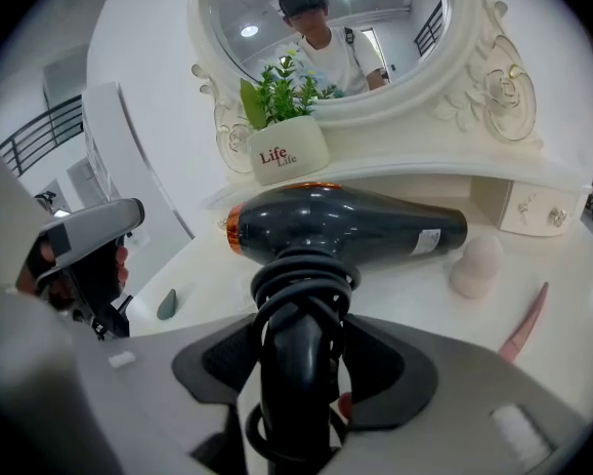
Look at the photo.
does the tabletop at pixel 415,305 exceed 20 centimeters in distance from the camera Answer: nope
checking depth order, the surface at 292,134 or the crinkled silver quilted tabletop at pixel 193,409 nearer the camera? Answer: can't see any crinkled silver quilted tabletop
